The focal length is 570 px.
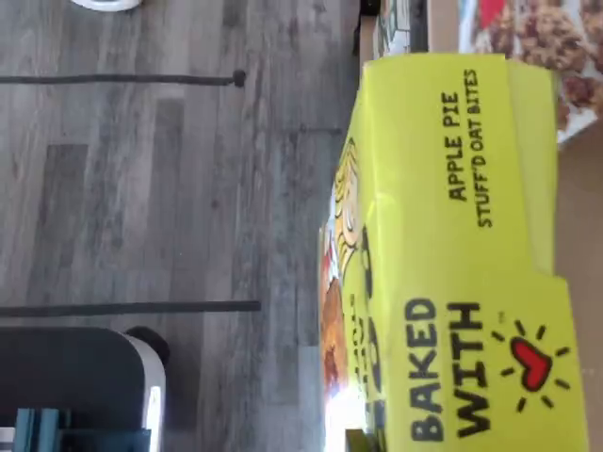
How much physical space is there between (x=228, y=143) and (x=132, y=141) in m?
0.190

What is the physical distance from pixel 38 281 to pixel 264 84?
0.574m

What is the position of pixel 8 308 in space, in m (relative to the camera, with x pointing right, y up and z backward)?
(-0.545, -0.130, -1.035)

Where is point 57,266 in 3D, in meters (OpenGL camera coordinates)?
(-0.467, -0.055, -1.057)

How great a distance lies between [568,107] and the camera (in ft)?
0.858

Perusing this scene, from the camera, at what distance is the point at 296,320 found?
101.9cm

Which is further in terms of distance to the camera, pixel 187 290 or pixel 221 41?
pixel 221 41

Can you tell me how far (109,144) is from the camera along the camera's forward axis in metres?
1.127

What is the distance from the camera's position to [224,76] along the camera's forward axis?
1165mm

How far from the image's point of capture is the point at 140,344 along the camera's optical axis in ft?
2.400

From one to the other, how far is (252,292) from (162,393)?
326mm

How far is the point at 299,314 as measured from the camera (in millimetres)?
1023

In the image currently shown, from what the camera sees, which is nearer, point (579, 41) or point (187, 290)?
point (579, 41)

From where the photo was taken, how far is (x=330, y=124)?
1.129m

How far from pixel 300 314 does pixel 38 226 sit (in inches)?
20.58

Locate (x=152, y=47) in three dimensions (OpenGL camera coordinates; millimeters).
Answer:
(-327, 393, -1189)

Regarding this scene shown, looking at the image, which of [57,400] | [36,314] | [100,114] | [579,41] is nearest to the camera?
[579,41]

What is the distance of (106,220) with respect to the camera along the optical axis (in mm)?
1081

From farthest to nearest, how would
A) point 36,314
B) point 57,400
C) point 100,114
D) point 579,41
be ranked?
point 100,114 > point 36,314 > point 57,400 > point 579,41

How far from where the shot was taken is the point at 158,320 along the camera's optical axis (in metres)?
1.024

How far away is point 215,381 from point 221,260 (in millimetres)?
218

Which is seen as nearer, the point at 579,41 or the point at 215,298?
the point at 579,41

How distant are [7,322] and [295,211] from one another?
557mm
